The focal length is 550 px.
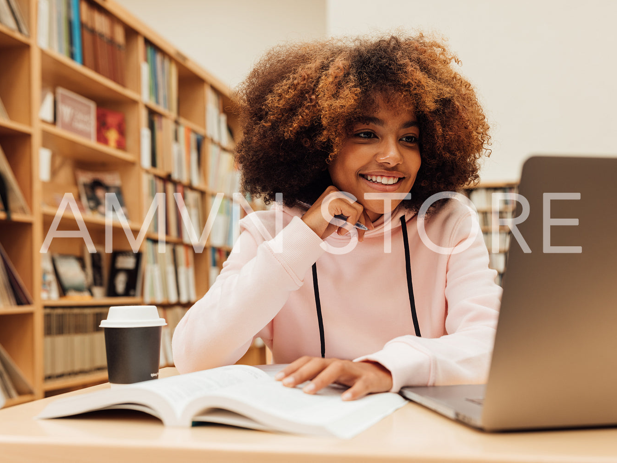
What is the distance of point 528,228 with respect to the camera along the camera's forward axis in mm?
396

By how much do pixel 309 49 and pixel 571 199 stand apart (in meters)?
1.01

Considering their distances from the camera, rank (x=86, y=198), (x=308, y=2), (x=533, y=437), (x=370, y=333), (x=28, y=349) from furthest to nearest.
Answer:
(x=308, y=2) → (x=86, y=198) → (x=28, y=349) → (x=370, y=333) → (x=533, y=437)

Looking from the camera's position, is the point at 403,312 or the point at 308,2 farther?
the point at 308,2

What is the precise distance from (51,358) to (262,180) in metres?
1.71

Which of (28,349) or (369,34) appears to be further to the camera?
(28,349)

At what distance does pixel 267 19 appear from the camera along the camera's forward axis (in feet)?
17.3

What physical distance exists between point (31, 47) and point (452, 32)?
367 centimetres

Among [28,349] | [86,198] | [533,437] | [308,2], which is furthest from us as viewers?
[308,2]

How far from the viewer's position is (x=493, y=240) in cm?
480

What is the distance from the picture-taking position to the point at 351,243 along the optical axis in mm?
1215

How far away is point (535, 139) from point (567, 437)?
4926mm

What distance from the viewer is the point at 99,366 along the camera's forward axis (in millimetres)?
2852

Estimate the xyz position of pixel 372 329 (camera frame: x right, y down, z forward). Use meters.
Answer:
(0.14, 0.21, 1.18)

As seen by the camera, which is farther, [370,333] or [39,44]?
[39,44]

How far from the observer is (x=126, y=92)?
119 inches

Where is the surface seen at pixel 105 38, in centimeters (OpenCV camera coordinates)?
(-108, -103, 295)

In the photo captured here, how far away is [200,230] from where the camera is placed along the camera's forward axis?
12.5 feet

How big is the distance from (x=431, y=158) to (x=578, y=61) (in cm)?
427

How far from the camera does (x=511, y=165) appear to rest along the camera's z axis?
4956mm

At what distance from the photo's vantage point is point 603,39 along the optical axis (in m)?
4.68

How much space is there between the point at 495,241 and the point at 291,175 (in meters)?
3.89

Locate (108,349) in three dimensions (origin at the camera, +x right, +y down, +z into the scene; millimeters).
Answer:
(-288, 169, 799)
